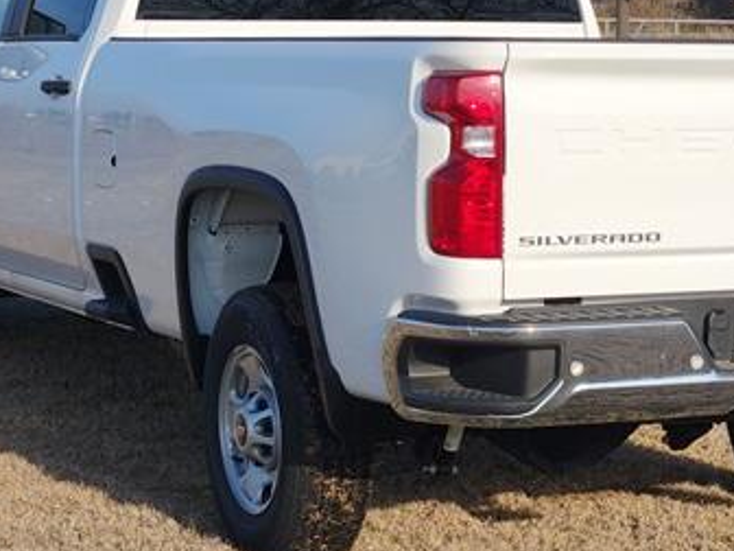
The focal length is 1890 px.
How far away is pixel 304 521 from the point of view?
17.5 ft

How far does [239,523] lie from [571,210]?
1.56 metres

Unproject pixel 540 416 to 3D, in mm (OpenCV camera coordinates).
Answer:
(434, 352, 4711)

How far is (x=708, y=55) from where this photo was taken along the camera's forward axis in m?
4.79

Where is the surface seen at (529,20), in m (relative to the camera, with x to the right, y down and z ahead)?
(0.63, -0.98, 7.23)

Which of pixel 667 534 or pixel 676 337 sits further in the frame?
pixel 667 534

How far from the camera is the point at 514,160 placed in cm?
464

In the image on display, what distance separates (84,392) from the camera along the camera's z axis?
8.06m

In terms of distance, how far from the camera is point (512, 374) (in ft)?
15.3

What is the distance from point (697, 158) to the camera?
4826mm

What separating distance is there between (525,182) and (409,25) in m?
2.40

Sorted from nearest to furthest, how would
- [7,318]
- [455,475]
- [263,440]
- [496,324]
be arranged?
[496,324] < [263,440] < [455,475] < [7,318]

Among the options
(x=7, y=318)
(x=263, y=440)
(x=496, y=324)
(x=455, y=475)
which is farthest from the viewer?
(x=7, y=318)

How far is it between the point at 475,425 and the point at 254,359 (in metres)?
1.06

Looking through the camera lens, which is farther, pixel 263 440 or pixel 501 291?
pixel 263 440

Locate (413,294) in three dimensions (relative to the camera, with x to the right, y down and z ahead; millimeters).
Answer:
(119, 47, 4762)

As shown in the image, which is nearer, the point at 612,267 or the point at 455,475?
the point at 612,267

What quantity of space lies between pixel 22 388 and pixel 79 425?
2.68ft

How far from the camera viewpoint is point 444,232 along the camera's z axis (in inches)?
184

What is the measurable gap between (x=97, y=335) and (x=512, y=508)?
374cm

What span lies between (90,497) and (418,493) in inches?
42.6

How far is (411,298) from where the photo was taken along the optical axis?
4.77 m

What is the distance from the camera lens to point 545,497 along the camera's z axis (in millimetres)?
6354
